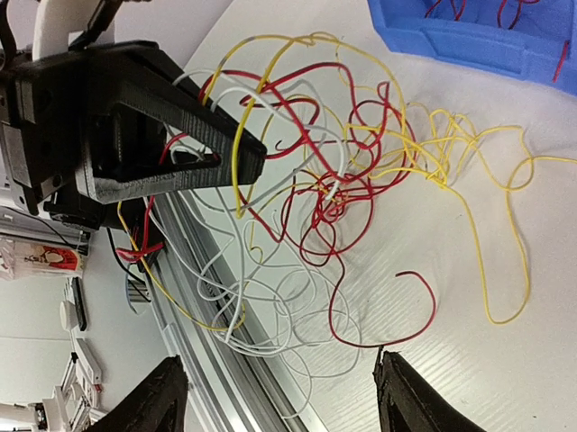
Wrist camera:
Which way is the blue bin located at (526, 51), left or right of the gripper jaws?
Relative to the end effector, the blue bin falls on the right.

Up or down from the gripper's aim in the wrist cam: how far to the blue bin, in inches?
To bring the jaws onto the blue bin vertically in the wrist view, the gripper should travel 4.7 in up.

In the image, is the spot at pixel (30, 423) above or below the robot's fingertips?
In the image, the spot at pixel (30, 423) is below the robot's fingertips.

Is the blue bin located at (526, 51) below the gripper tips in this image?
No.

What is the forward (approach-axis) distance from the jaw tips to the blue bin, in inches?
To be level with the blue bin, the gripper must still advance 3.6 in.

